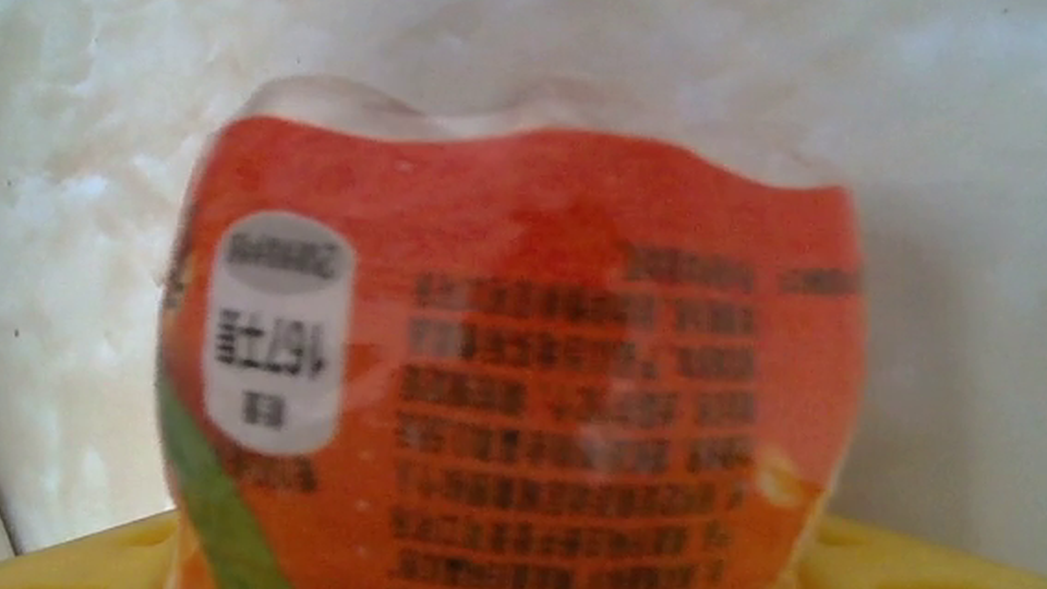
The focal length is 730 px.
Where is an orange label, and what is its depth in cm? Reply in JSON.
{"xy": [543, 436], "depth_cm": 5.5}
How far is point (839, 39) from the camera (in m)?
0.089
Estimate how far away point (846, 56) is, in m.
0.089
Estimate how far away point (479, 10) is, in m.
0.113
